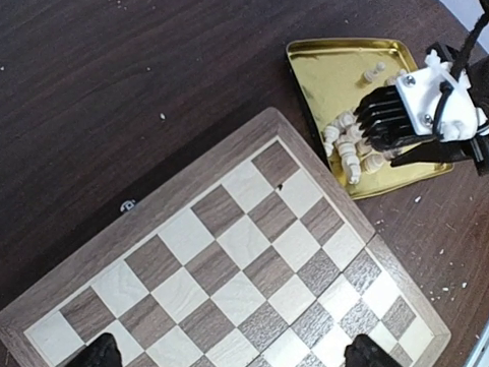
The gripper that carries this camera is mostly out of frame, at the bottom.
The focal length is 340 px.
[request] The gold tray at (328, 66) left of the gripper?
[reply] Nope
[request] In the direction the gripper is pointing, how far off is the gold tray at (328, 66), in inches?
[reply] 12.2 in
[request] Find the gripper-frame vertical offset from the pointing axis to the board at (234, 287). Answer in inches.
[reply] Down: 3.3 in
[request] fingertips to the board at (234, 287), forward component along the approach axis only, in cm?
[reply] 12.4 cm
